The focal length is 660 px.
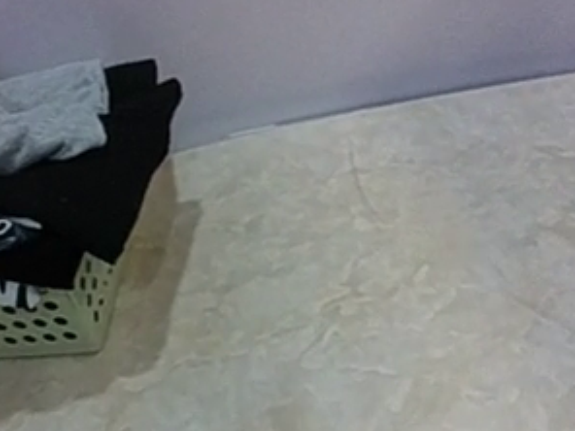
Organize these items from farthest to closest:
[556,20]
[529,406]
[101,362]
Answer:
[556,20] → [101,362] → [529,406]

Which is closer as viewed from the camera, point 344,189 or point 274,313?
point 274,313

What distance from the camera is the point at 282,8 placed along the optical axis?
0.547 metres

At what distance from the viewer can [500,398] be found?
1.161ft

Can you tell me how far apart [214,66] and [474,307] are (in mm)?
309

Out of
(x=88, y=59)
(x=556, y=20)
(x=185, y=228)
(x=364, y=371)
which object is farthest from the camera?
(x=556, y=20)

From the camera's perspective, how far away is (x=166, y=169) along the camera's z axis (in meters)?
0.567

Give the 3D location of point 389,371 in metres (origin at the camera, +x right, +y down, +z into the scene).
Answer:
(0.061, 0.091, 0.379)

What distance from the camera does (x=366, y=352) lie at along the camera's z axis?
393mm

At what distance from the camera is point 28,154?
348 mm

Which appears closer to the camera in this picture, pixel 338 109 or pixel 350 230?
pixel 350 230

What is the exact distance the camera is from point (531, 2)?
0.581 m

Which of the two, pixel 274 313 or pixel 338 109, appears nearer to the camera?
pixel 274 313

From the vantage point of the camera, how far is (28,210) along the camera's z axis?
32.7cm

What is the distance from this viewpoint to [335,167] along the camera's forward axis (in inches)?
21.08

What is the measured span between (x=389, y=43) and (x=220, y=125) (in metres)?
0.172

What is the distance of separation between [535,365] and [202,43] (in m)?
0.372

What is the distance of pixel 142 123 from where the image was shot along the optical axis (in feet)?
1.345

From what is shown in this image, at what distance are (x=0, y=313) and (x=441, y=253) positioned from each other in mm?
294

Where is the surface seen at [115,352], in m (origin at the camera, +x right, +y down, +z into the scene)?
(-0.113, 0.089, 0.417)

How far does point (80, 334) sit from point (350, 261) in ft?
0.615

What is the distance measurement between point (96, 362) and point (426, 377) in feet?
0.692

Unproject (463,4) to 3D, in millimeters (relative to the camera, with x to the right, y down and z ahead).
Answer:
(161, -194, 573)
